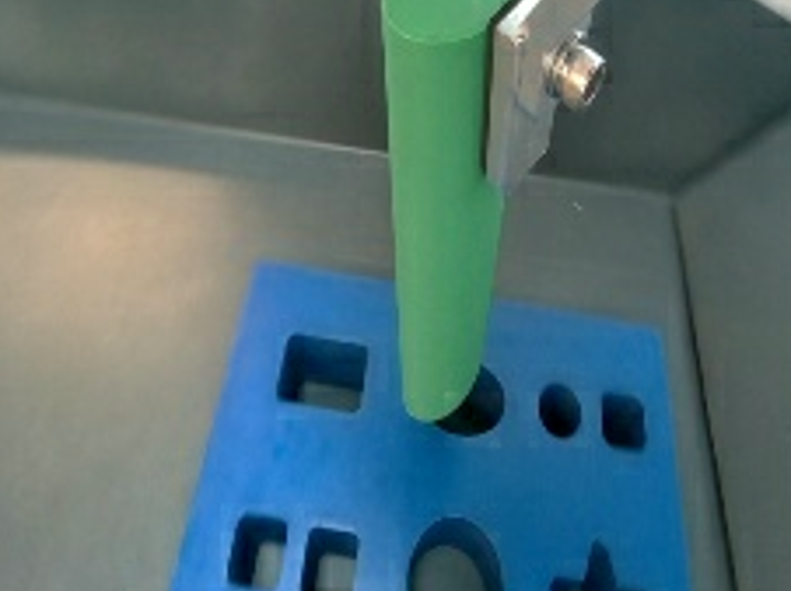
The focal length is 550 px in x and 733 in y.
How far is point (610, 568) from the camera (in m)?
0.25
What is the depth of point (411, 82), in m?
0.12
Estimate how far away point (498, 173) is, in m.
0.13
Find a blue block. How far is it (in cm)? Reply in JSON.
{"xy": [292, 473], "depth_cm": 25.8}
